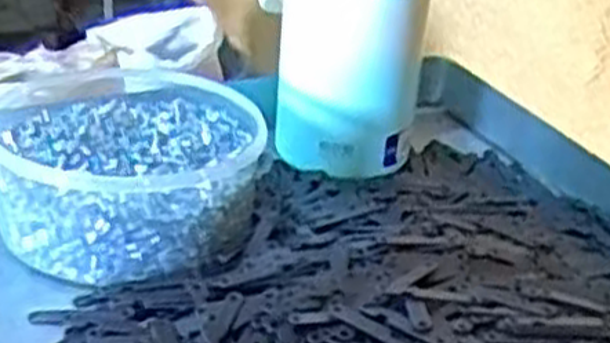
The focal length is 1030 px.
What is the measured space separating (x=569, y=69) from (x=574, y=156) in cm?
112.5

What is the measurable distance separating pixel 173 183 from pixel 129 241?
37 millimetres

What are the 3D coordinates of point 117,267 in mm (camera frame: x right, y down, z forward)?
(-96, 50, 536)

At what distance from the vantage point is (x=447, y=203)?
2.065ft

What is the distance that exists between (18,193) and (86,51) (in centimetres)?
109.8

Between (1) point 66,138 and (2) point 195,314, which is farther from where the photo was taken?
(1) point 66,138

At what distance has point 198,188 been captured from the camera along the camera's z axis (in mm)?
542

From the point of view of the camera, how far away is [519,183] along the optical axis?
67.8cm

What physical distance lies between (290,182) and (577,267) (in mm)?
188

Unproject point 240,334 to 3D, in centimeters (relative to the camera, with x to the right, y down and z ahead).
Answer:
(-3.1, 7.9, 49.7)

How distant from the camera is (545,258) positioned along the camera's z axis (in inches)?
22.04

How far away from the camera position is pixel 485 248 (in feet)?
1.831

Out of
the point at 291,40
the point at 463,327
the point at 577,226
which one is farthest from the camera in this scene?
the point at 291,40

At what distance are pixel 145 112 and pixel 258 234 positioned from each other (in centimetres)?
10.4

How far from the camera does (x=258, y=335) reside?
1.614ft

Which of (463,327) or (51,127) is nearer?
(463,327)

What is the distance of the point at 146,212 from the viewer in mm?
532

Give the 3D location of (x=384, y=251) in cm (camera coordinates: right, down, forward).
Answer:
(4.2, 4.3, 54.8)

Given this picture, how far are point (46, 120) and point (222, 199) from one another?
0.378 feet

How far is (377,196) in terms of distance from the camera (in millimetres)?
631

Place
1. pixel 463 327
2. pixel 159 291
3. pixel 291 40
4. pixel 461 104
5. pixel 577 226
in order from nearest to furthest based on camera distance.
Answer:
pixel 463 327
pixel 159 291
pixel 577 226
pixel 291 40
pixel 461 104

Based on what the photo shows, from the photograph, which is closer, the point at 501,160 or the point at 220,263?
the point at 220,263

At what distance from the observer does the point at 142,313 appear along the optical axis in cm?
51.9
